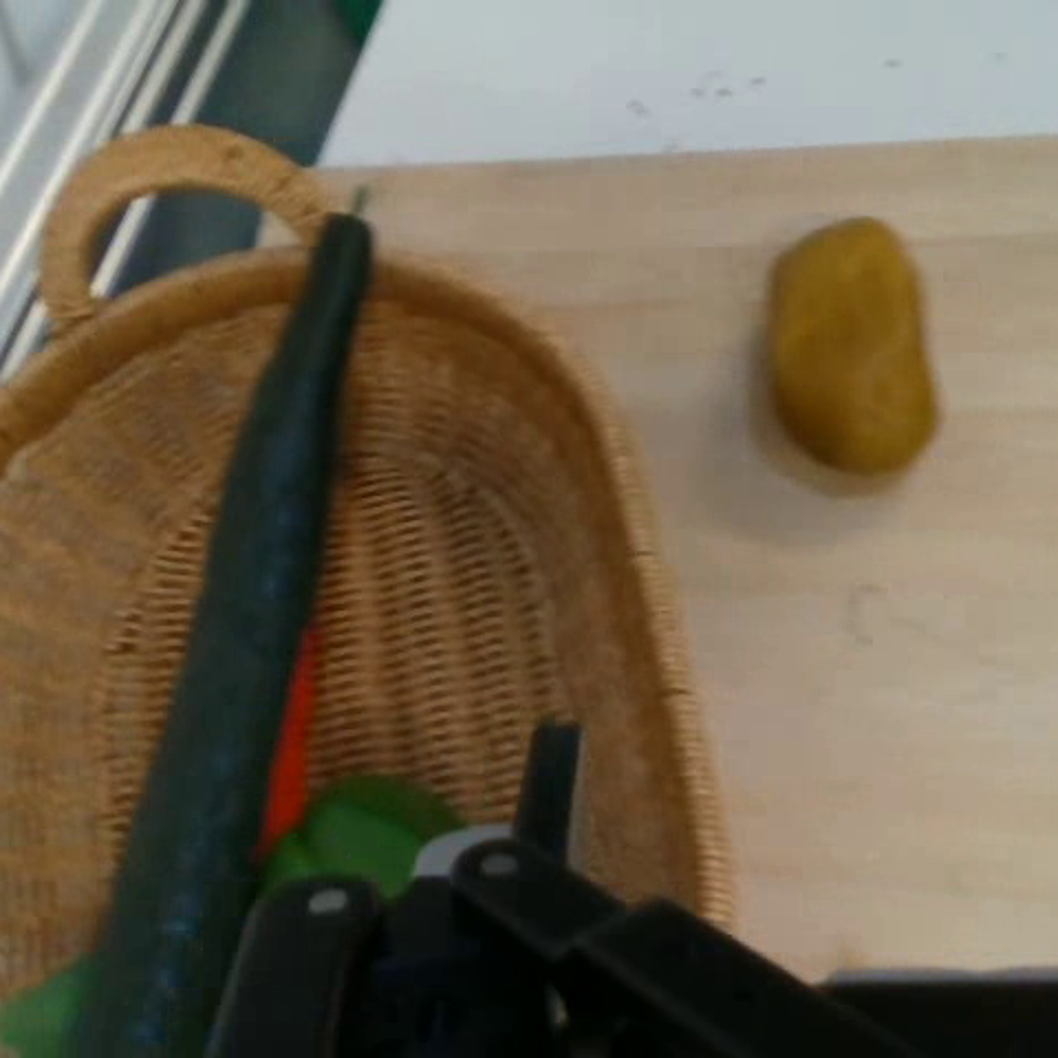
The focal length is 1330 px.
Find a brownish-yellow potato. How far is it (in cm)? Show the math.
Location: (854, 391)
Edges: (830, 227), (866, 469)
Size in the image = √((866 − 830)² + (469 − 227)²) = 245 px
True size ≈ 8.7 cm
Depth = focal length × true size ÷ size in the image = 1330 × 8.7 ÷ 245 = 47.2 cm
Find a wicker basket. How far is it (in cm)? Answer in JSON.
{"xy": [497, 594], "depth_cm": 48.0}
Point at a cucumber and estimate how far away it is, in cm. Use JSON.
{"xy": [188, 876], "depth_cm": 38.0}
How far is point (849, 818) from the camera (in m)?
0.43
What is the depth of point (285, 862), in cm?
39.8
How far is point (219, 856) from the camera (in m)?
0.39
